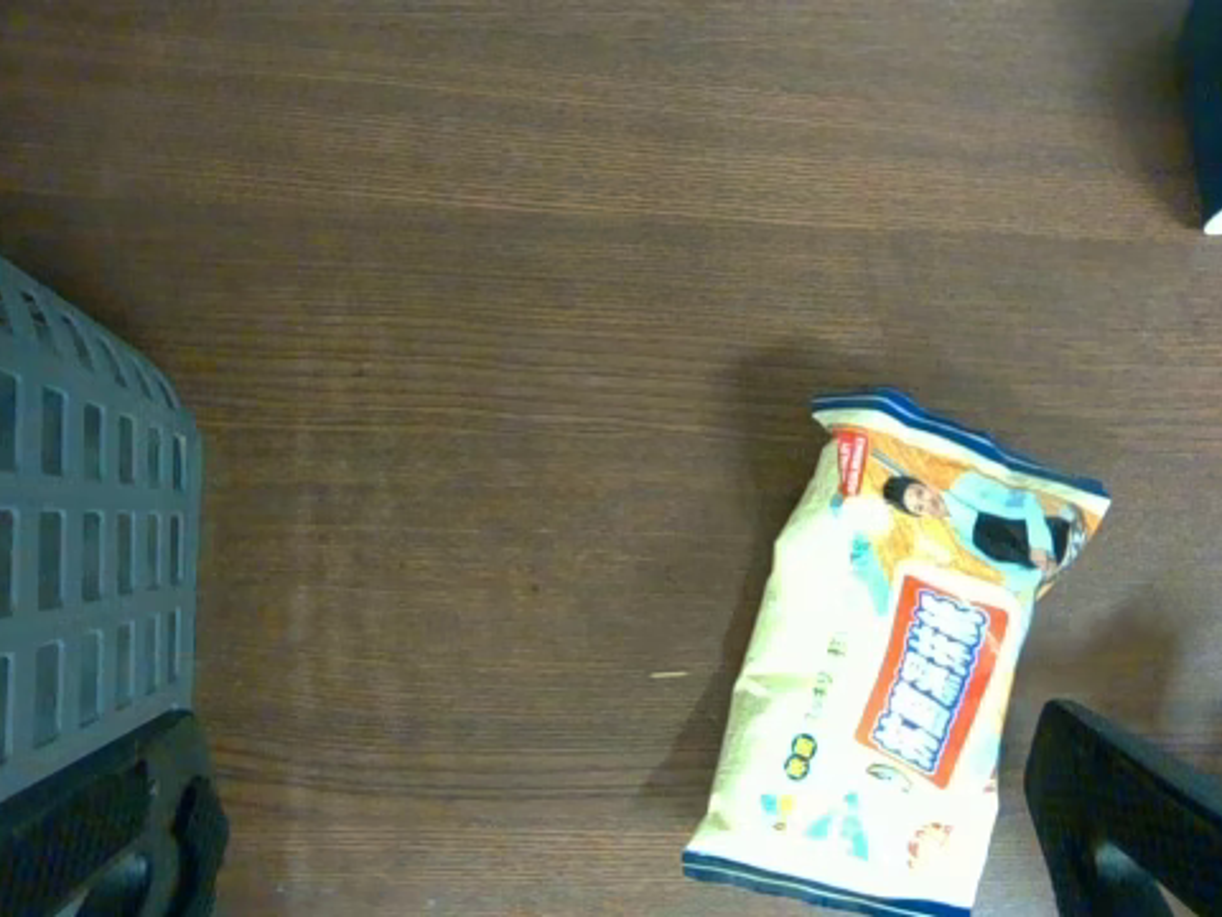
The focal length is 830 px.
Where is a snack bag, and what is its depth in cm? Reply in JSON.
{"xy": [938, 531], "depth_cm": 33.8}
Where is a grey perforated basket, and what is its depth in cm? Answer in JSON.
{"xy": [3, 441], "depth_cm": 20.2}
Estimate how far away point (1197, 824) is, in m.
0.067
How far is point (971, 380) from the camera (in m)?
0.396
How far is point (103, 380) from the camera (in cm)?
25.7
